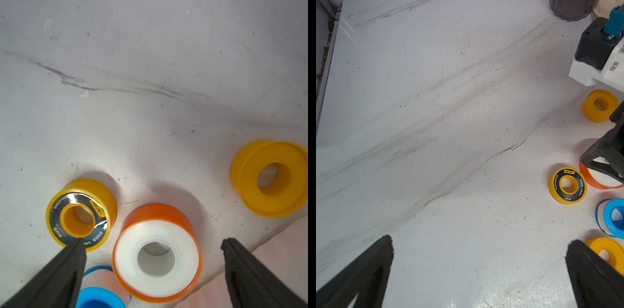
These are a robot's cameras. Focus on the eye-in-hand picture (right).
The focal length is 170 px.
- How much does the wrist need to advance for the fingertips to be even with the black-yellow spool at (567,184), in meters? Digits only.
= 0.175
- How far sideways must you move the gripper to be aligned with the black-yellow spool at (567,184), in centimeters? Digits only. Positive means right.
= 13.8
